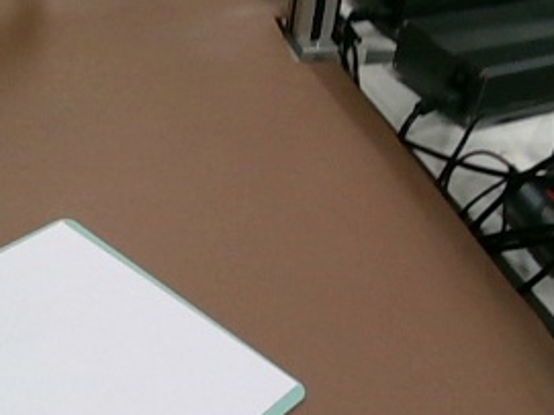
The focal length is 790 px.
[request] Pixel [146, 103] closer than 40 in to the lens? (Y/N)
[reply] Y
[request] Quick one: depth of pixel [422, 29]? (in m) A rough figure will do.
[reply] Close to 0.78 m.
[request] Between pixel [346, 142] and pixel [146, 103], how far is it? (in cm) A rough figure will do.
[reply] Close to 18 cm.
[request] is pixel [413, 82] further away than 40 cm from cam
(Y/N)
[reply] Y
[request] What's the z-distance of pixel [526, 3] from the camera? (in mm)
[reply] 870 mm from the camera.
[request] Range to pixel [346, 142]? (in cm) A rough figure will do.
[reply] I'd estimate 70 cm.
